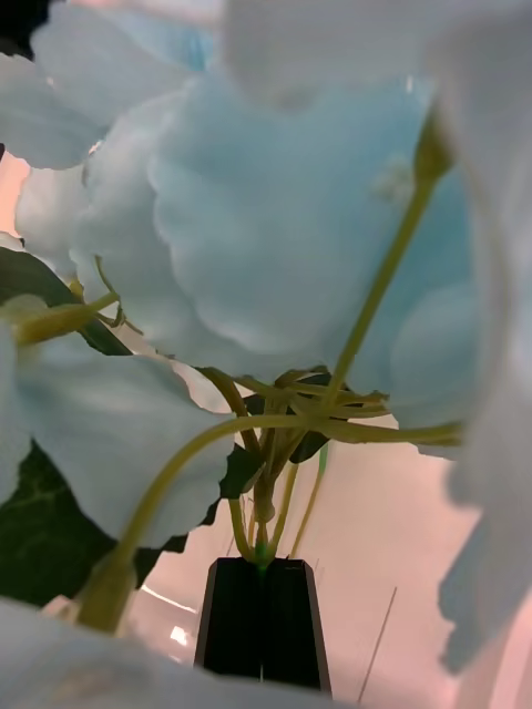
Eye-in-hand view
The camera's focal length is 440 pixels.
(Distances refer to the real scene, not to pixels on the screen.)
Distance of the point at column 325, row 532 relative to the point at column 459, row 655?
11.0 cm
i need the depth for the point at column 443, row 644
26.6 cm
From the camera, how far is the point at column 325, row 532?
27.8 cm
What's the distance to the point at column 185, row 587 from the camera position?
27.9 cm
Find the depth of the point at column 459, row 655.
26.6 cm
